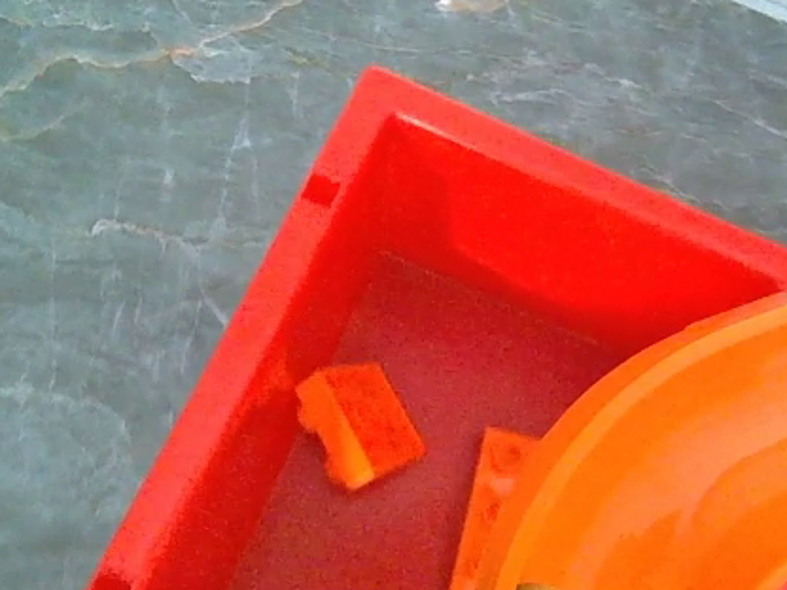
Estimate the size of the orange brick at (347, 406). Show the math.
Physical size ≈ 3.3 cm
Edge pixels: (326, 368), (385, 476)
Size in the image = √((385 - 326)² + (476 - 368)²) = 123 px
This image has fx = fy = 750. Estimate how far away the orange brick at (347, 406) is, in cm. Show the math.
Depth = focal length · physical size / size in the image = 750 · 3.3 / 123 = 20.1 cm
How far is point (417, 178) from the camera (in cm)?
18.8
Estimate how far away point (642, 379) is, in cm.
9.7
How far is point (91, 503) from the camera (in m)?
0.208
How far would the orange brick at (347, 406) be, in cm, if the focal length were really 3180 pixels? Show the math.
Depth = focal length · physical size / size in the image = 3180 · 3.3 / 123 = 85.3 cm
